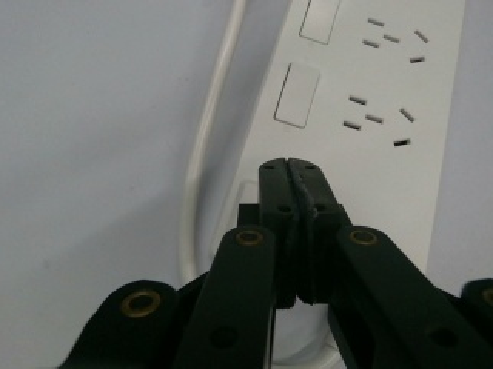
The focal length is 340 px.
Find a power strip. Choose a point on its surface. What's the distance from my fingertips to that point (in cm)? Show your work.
Where the fingertips would meet: at (293, 190), depth ≈ 11.2 cm
Power strip: at (353, 109), depth ≈ 14.5 cm
Ahead = object depth - fingertip depth = 14.5 - 11.2 = 3.3 cm
Right of the fingertips ≈ 2.9 cm
Down from the fingertips ≈ -3.5 cm
Distance = sqrt(ahead^2 + right^2 + down^2) = sqrt(3.3^2 + 2.9^2 + (-3.5)^2) = 5.6 cm
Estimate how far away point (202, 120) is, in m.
0.143
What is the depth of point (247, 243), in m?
0.072
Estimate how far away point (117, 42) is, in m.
0.172
